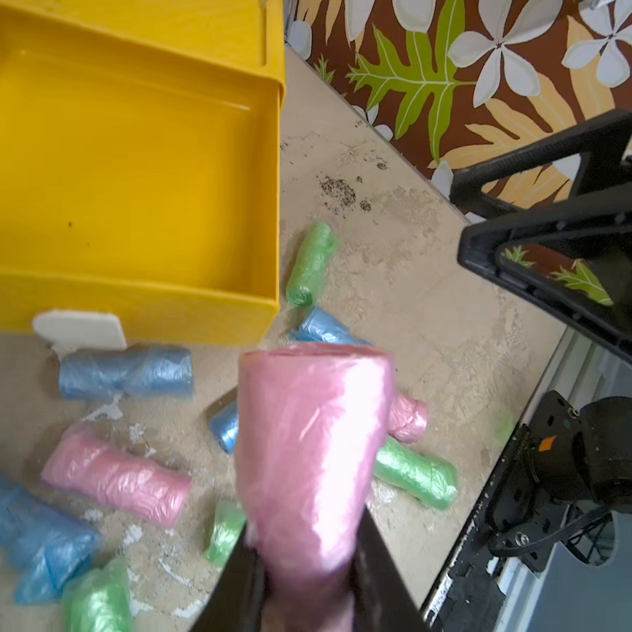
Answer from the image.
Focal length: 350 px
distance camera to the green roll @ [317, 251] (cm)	41.7
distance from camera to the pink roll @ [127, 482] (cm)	27.0
